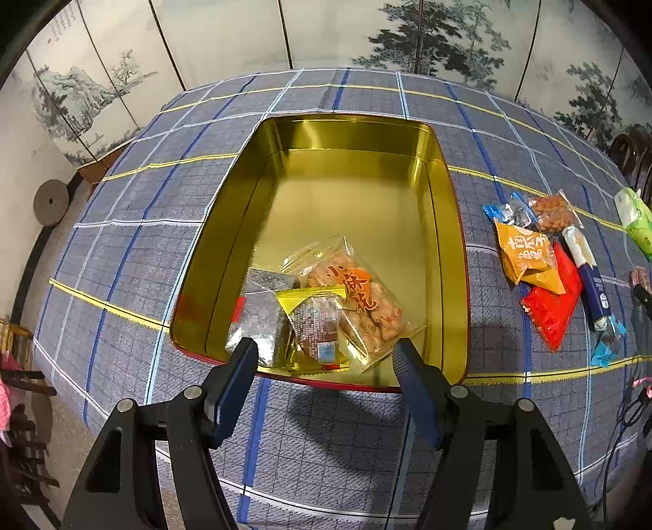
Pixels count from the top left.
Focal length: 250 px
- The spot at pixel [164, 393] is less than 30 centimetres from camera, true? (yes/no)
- yes
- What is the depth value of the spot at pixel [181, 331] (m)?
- roughly 0.140 metres
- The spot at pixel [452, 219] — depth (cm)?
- roughly 16.1 centimetres
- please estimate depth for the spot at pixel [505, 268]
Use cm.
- roughly 17.0 centimetres
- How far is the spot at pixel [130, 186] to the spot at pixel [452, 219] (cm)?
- roughly 42.4 centimetres
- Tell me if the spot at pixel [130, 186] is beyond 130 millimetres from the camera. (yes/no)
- yes
